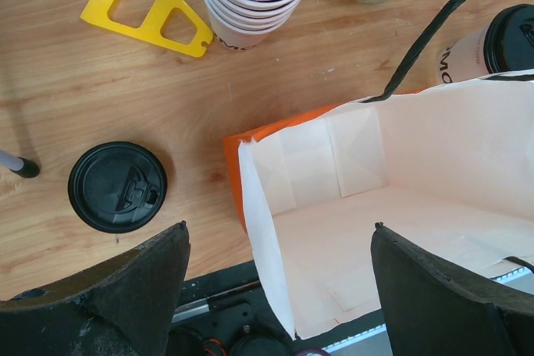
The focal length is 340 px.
Quick check: width of the lid located at x=117, y=183?
Answer: ~3.7in
Guess how far the lid located at x=117, y=183 is from the lens.
Answer: ~13.7in
